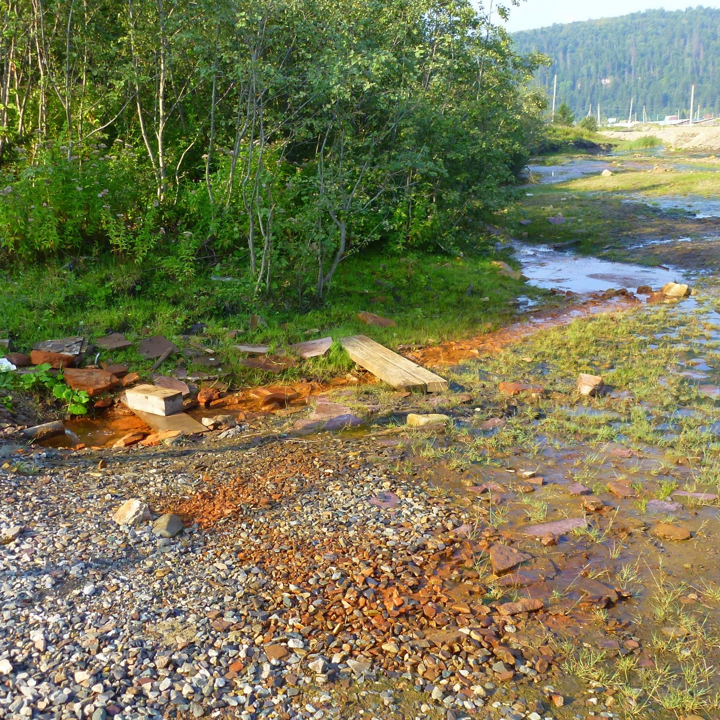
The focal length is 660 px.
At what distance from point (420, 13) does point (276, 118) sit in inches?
153

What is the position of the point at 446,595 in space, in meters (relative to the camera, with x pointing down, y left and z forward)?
(1.27, -0.46, 3.53)

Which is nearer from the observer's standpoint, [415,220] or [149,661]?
[149,661]

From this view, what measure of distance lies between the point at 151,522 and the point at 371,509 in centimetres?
141

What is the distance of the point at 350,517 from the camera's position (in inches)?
167

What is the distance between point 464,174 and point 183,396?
28.8 ft

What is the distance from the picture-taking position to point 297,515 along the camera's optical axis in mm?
4262

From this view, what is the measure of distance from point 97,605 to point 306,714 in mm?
1243

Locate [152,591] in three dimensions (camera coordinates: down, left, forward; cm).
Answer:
(120, 107, 339)

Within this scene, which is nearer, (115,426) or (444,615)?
(444,615)

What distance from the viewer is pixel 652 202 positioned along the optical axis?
21.8 m

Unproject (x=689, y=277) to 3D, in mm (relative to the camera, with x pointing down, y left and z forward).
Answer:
(-1644, -6568, 13070)

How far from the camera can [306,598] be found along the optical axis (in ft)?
11.2

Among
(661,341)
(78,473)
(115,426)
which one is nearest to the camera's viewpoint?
(78,473)

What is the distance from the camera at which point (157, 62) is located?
34.0ft

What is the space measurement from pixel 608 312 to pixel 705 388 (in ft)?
12.4

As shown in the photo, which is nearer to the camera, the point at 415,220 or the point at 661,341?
the point at 661,341

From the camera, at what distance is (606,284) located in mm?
12930

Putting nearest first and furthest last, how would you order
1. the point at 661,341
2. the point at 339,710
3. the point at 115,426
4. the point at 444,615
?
the point at 339,710, the point at 444,615, the point at 115,426, the point at 661,341

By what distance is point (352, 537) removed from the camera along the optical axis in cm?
403

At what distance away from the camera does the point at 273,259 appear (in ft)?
29.0

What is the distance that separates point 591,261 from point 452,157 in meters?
5.00

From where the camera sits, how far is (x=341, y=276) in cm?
1089
